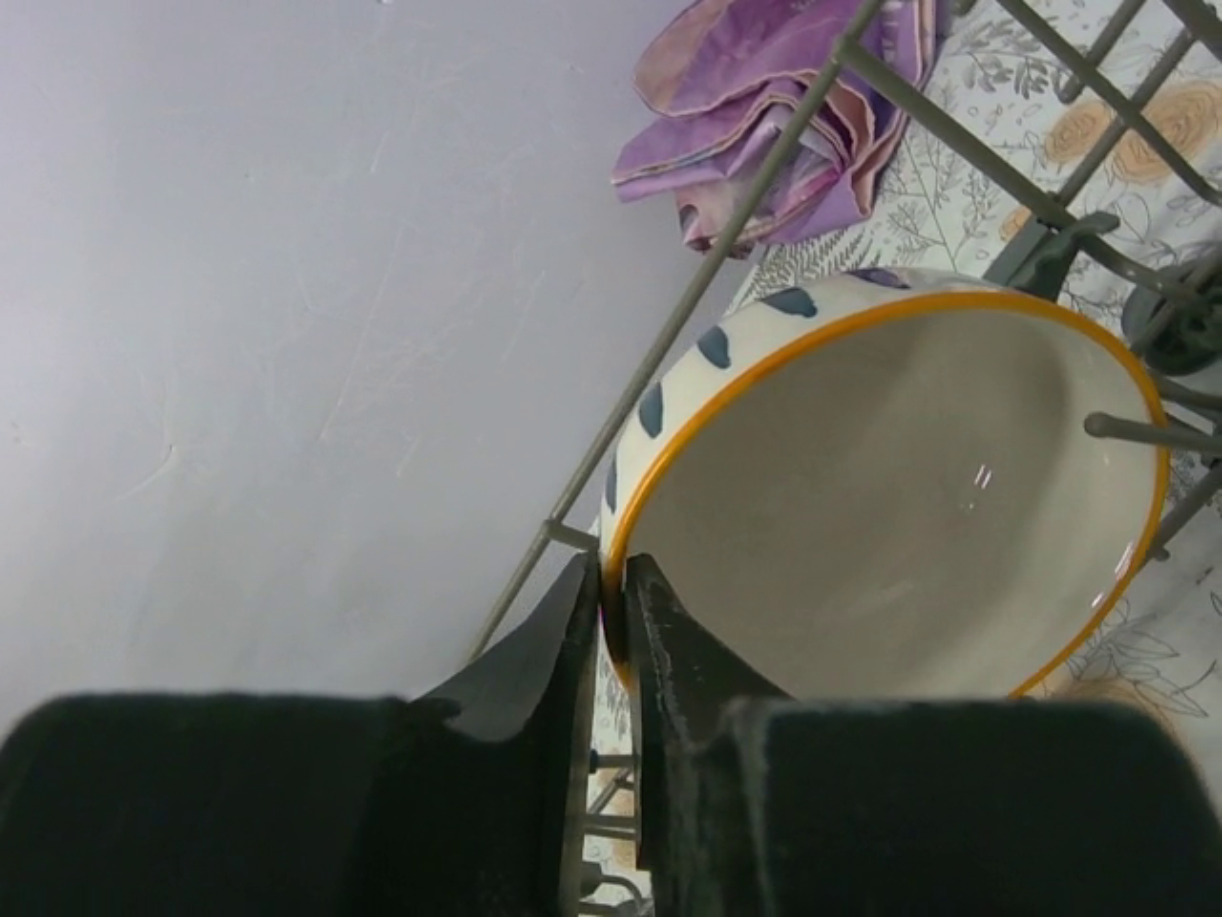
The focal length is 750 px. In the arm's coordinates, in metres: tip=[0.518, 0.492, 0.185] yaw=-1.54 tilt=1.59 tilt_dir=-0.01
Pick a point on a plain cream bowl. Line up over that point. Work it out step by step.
Plain cream bowl: pixel (863, 482)
Where the gripper would land: (897, 664)
Offset right in the picture: about 0.026 m (measured parallel to the ground, though from here the point appears left of the landing spot)
Offset up in the picture: about 0.025 m
Picture right, in the arm's axes = (cos(yaw), sin(yaw)) = (cos(-1.54), sin(-1.54)) = (0.031, -1.000)
Picture up, in the arm's axes = (-sin(yaw), cos(yaw)) = (1.000, 0.031)
Move = offset right * picture right + offset up * picture up = 0.026 * (0.031, -1.000) + 0.025 * (1.000, 0.031) = (0.026, -0.025) m
Target = tip + move = (0.518, 0.492) + (0.026, -0.025) = (0.544, 0.467) m
Length of the move = sqrt(0.026^2 + (-0.025)^2) = 0.036 m
Lined up already (within 0.02 m)? 0.036 >= 0.02, so no
